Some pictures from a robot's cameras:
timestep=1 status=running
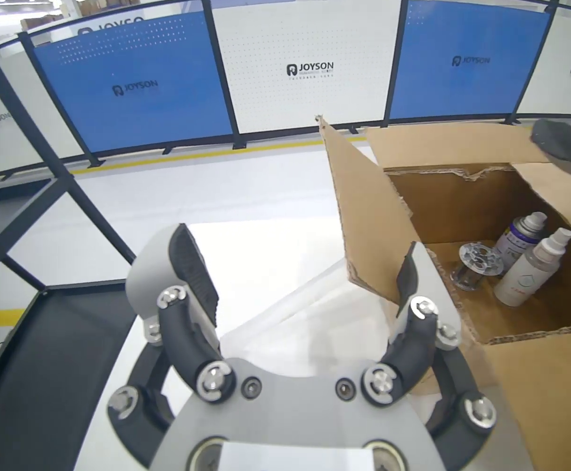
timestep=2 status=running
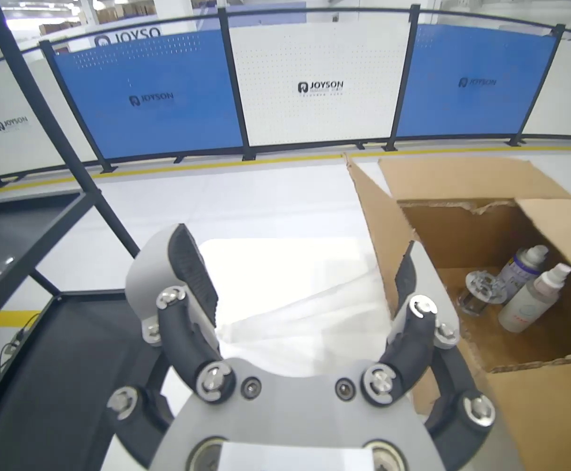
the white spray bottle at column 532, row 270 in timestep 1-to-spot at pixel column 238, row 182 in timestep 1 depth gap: 1.5 metres
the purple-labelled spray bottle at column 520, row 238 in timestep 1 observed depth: 0.3 metres
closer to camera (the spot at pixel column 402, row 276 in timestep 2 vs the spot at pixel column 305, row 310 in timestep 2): the spot at pixel column 402, row 276 in timestep 2
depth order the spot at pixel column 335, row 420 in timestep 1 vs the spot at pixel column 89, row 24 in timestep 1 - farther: the spot at pixel column 89, row 24 in timestep 1
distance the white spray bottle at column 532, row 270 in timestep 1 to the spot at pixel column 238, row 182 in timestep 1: 1.7 metres
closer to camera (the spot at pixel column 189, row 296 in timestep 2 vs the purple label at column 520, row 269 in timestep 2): the spot at pixel column 189, row 296 in timestep 2
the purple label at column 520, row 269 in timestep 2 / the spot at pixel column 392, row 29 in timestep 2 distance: 2.2 metres
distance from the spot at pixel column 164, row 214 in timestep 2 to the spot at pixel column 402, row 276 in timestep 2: 1.8 metres
